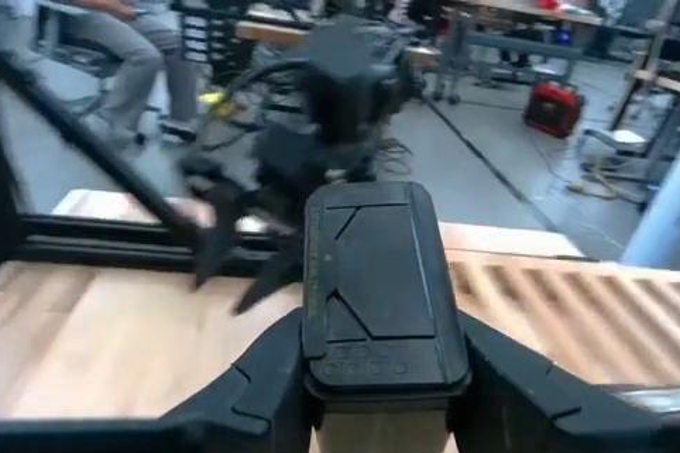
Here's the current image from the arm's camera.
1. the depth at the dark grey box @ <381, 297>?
89 mm
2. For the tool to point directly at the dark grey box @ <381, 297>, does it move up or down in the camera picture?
up
